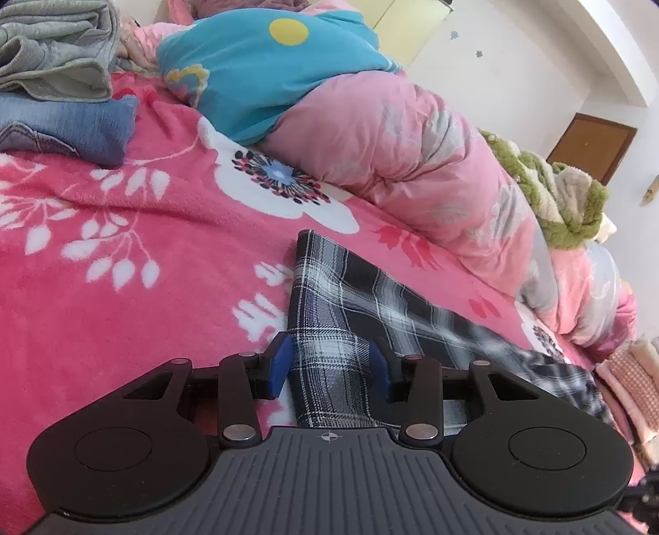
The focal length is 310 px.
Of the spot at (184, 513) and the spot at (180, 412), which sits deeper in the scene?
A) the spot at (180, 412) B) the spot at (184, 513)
A

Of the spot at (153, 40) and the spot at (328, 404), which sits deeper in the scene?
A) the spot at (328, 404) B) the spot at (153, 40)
B

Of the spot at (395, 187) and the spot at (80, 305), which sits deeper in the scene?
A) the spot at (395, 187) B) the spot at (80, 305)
A

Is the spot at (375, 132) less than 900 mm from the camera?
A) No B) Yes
B

